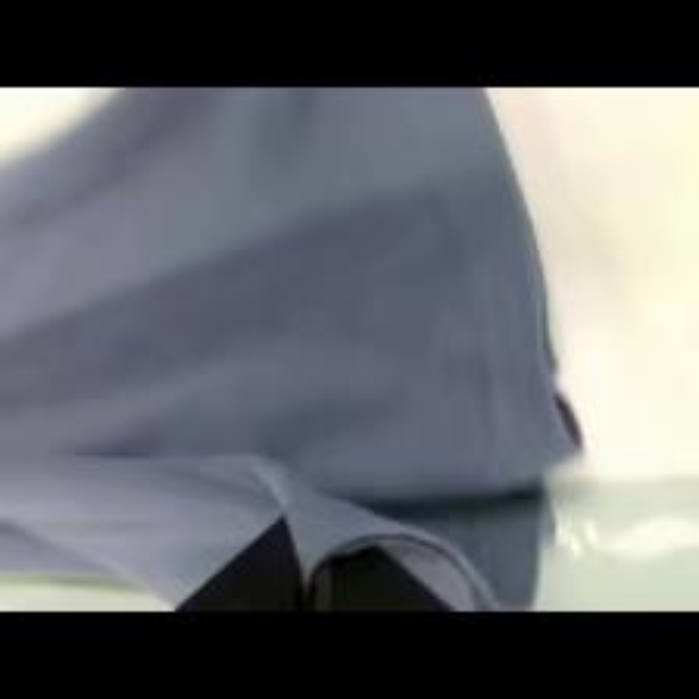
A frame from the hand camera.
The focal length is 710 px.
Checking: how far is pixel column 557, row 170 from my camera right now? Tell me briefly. Approximately 192 millimetres.
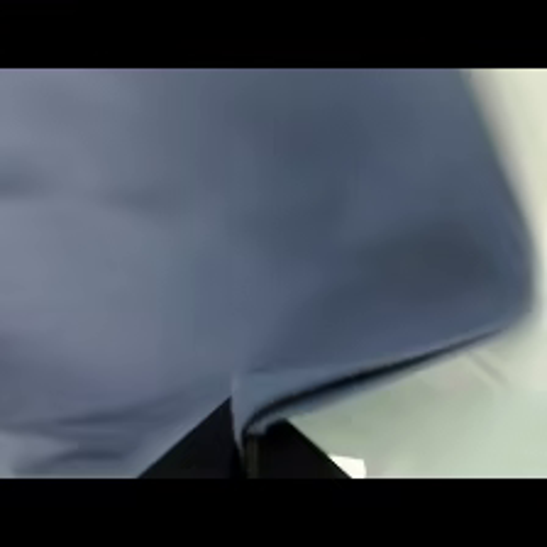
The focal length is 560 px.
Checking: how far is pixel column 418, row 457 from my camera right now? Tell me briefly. Approximately 247 millimetres.
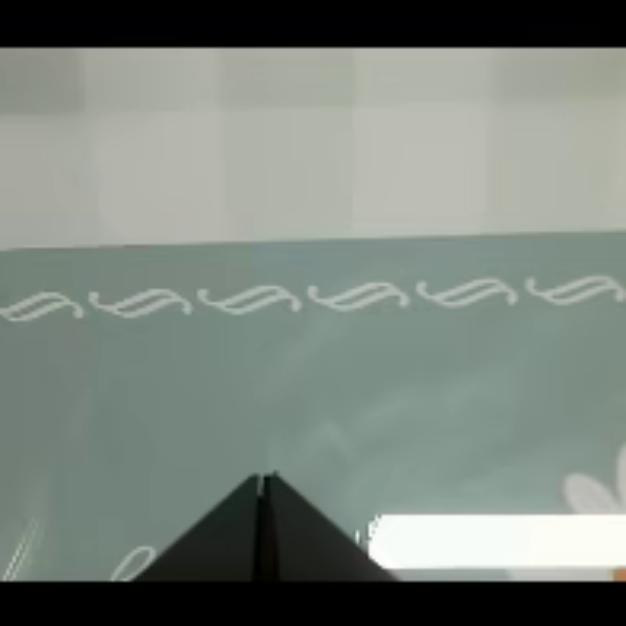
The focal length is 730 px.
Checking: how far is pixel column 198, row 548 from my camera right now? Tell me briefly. Approximately 141 millimetres.
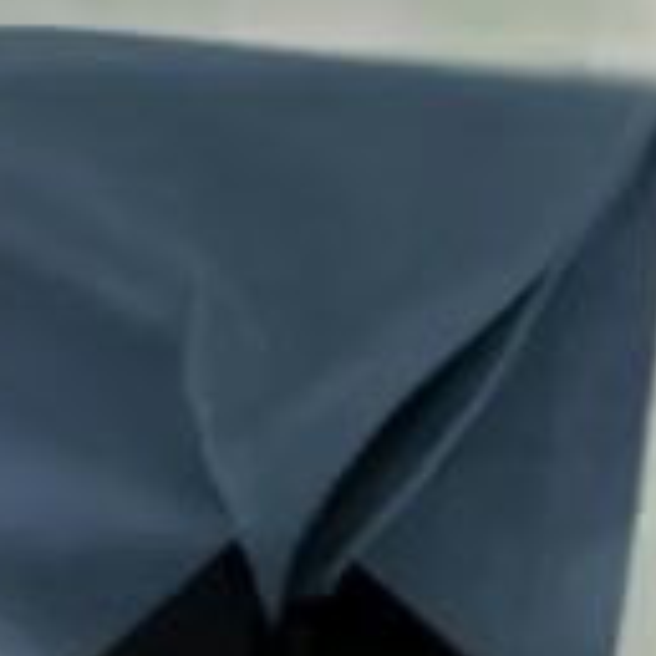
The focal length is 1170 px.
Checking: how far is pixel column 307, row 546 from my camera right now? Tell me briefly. Approximately 184 millimetres.
